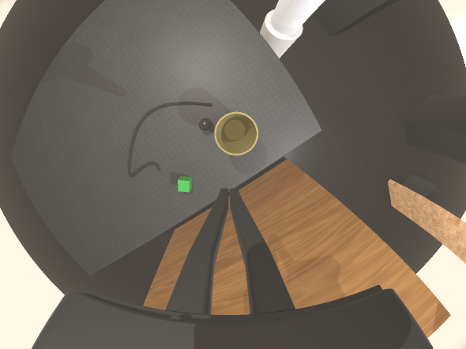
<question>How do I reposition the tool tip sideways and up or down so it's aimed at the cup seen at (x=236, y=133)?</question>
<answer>0.016 m right, 0.032 m up</answer>
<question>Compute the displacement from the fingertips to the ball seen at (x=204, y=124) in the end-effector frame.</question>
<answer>0.049 m left, 0.055 m up, 0.219 m forward</answer>
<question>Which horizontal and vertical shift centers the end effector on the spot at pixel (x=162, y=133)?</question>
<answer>0.154 m left, 0.038 m up</answer>
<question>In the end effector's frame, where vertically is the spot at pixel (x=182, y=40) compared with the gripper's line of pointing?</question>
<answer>0.256 m up</answer>
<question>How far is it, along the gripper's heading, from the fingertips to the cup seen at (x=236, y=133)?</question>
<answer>0.245 m</answer>
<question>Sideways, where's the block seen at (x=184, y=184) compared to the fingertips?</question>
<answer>0.101 m left</answer>
